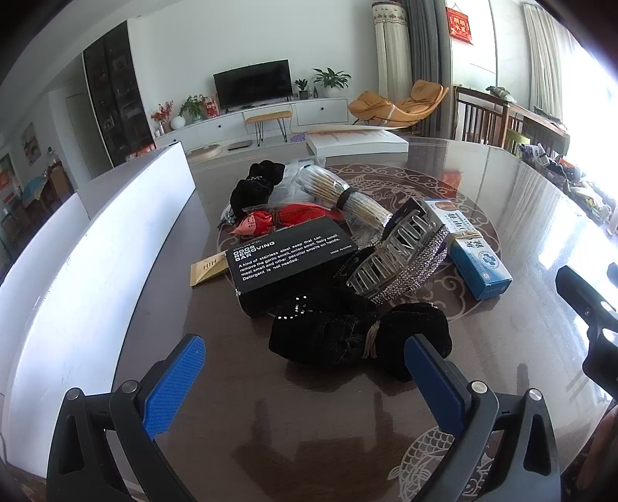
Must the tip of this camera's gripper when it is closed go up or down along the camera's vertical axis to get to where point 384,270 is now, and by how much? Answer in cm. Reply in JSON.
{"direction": "up", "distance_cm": 3.4}

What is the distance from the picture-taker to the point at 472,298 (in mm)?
179

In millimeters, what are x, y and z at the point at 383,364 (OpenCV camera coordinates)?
(52, 62, 140)

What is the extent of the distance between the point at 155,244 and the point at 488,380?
385 millimetres

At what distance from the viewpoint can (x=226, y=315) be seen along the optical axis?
20.0 centimetres

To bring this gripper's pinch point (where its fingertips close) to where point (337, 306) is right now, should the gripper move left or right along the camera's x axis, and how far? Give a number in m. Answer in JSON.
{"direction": "right", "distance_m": 0.023}

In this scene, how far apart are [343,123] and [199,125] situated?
67.47 inches

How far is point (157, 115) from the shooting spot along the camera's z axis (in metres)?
2.16

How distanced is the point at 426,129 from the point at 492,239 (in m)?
2.60

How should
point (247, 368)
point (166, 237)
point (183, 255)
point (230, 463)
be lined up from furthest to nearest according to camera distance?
1. point (166, 237)
2. point (183, 255)
3. point (247, 368)
4. point (230, 463)

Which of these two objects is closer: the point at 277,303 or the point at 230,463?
the point at 230,463

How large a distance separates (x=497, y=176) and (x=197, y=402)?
0.62m

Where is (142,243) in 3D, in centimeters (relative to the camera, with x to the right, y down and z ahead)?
(-19.4, -3.1, 24.0)

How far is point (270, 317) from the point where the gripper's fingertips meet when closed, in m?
0.07

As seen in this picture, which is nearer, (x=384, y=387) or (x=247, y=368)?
(x=384, y=387)

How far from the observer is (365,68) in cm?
205.9

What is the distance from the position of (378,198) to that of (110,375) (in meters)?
0.38

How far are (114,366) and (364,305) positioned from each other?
0.753 ft

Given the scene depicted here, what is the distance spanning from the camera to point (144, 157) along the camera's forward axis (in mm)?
326

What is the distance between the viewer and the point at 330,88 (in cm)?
218.9

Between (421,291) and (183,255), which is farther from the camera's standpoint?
(183,255)

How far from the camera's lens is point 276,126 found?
2372 millimetres

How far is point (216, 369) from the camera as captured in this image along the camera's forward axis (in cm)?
16.4

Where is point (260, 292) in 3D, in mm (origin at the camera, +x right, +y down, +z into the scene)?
(-32, 18, 177)

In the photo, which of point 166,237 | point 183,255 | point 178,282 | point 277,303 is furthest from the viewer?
point 166,237

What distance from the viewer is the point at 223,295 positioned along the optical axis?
21.7 centimetres

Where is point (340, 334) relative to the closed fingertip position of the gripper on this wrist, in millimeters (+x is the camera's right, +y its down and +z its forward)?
(22, 4, 4)
